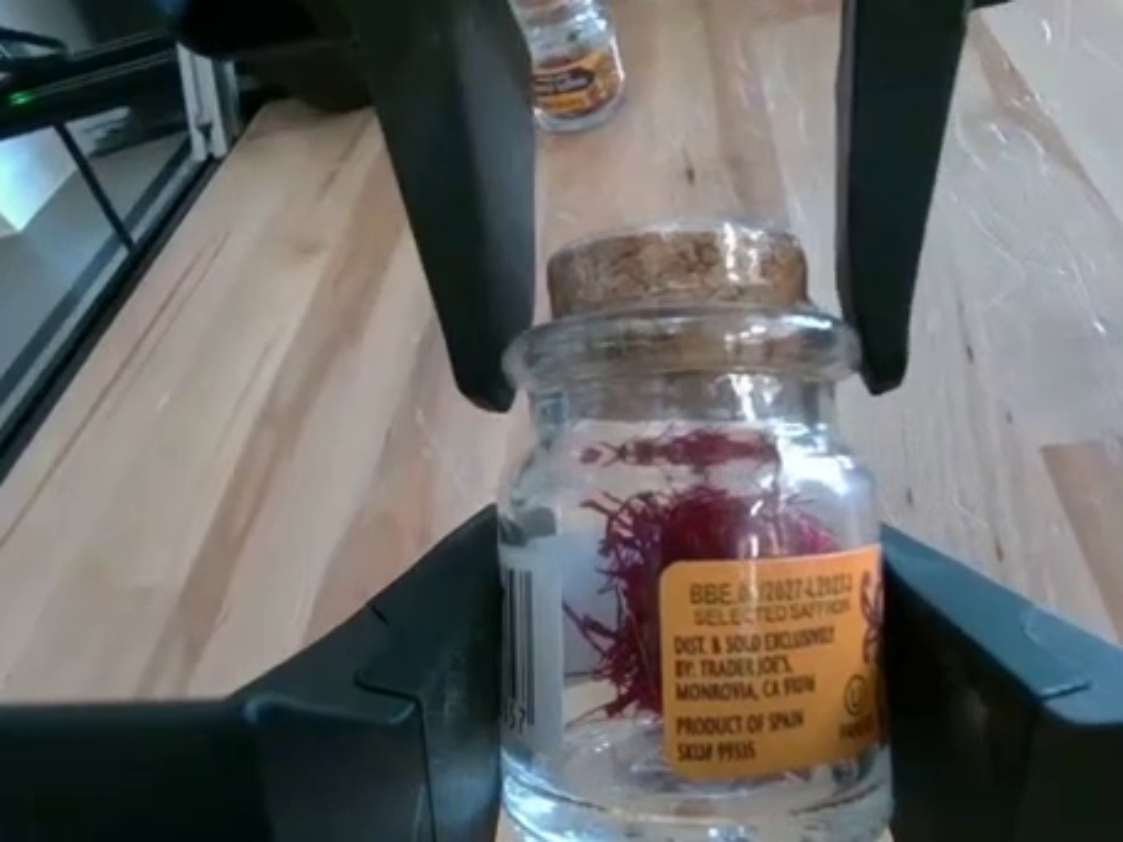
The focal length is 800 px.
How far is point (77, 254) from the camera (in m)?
1.989
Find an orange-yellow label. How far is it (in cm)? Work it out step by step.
Position in the image: (769, 619)
Endpoints: (763, 560), (782, 768)
Span in the image = sqrt((782 - 763)^2 + (768 - 560)^2) = 209 px
True span: about 1.8 cm
Distance = focal length * true span / span in the image = 800 * 1.8 / 209 = 6.9 cm
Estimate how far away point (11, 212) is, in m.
2.194
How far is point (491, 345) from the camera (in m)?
0.091
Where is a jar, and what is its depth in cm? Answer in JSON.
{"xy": [693, 555], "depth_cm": 7.0}
